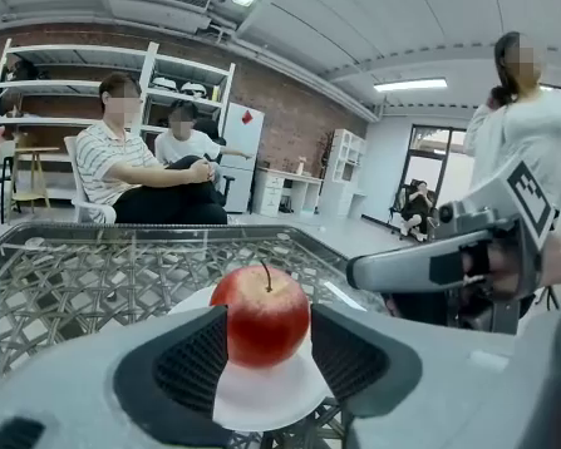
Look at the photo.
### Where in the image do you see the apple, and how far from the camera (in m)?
(269, 317), 0.12 meters

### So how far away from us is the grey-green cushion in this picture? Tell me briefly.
The camera can't see the grey-green cushion from here.

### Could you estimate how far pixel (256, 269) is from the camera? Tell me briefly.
Around 0.15 meters.

